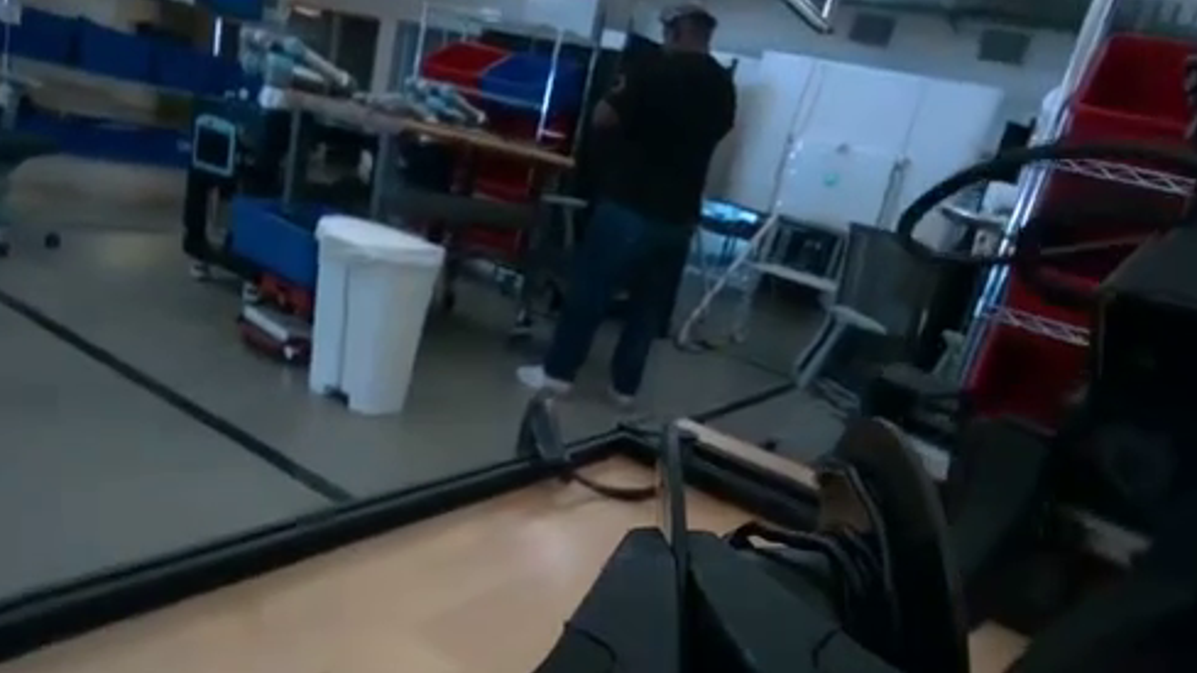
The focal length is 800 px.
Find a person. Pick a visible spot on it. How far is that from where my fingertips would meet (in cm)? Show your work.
Where the fingertips would meet: at (688, 568), depth: about 11.0 cm
Person: at (647, 204), depth: about 325.8 cm
Forward = object depth - fingertip depth = 325.8 - 11.0 = 314.8 cm
Right of the fingertips: about 12.5 cm
Down from the fingertips: about -94.6 cm
Straight-line distance = sqrt(forward^2 + right^2 + down^2) = sqrt(314.8^2 + 12.5^2 + (-94.6)^2) = 328.9 cm
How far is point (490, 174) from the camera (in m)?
3.91
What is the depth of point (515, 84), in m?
4.47
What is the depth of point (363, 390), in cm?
279.2
